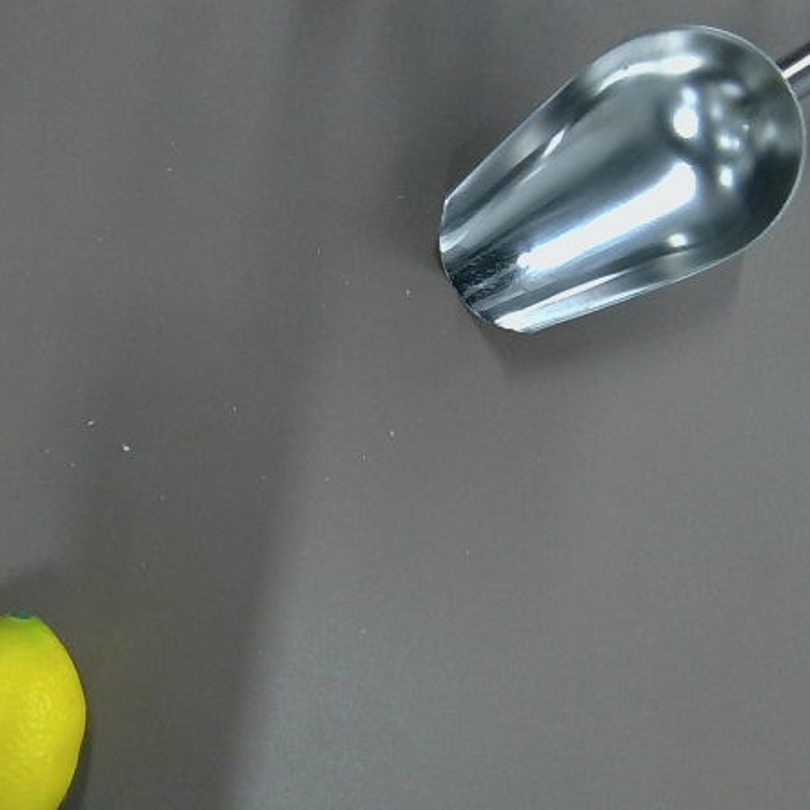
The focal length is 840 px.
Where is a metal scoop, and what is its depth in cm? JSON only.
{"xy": [660, 160], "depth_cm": 34.7}
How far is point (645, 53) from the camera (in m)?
0.341
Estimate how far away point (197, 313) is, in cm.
37.5
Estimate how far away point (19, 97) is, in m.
0.383
